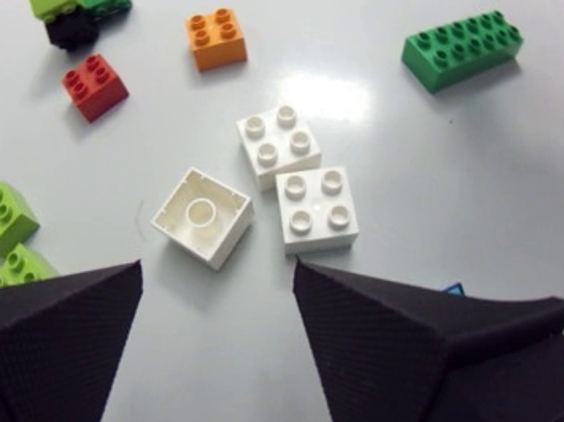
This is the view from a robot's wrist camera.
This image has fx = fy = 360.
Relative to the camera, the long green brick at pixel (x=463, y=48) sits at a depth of 18 cm.
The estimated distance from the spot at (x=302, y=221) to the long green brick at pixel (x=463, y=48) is 14 cm.
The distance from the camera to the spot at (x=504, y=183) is 17 cm.
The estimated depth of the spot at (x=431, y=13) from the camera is 22 cm.
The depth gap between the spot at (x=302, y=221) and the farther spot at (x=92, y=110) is 4 cm.
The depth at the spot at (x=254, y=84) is 20 cm.
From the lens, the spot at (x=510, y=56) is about 20 cm away.
